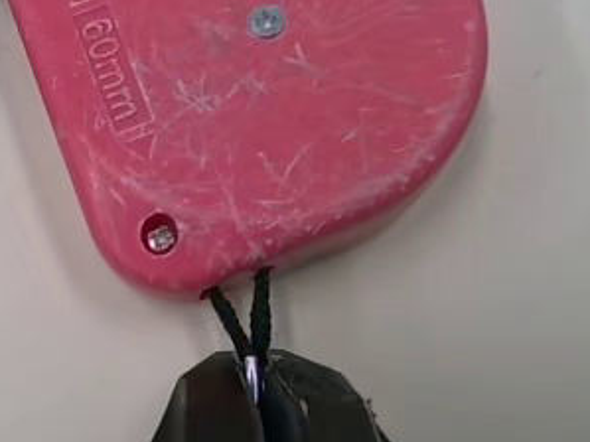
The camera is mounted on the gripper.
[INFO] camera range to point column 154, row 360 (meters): 0.10
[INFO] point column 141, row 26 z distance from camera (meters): 0.10
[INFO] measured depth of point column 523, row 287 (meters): 0.11
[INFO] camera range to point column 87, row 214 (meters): 0.10
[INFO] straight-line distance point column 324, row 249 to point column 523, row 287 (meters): 0.03
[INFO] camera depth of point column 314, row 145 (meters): 0.10
